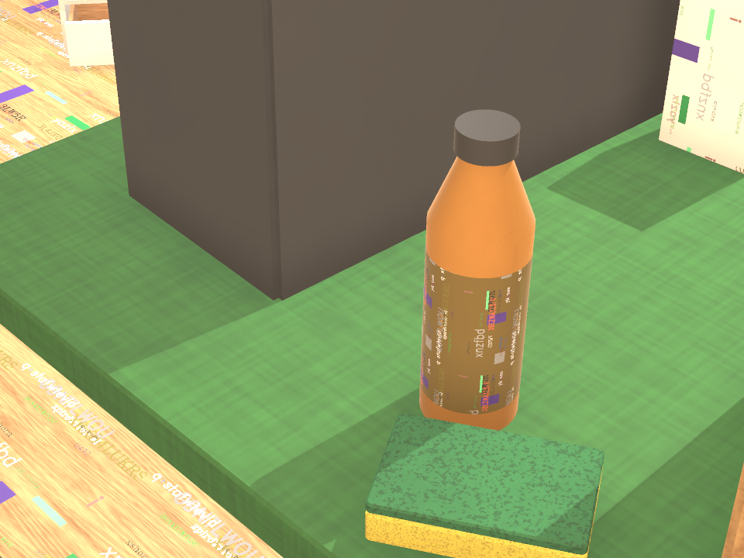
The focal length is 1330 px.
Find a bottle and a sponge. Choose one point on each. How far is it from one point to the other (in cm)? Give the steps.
Bottle: pixel (477, 278), depth ≈ 62.7 cm
Sponge: pixel (483, 492), depth ≈ 61.6 cm
Gap across the image ≈ 9.9 cm
Depth gap = 62.7 − 61.6 = 1.1 cm
Total distance = √(gap across the image² + depth gap²) = √(9.9² + 1.1²) = 10.0 cm
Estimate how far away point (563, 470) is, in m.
0.629
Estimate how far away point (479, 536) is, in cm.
60.3
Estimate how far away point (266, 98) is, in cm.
70.2
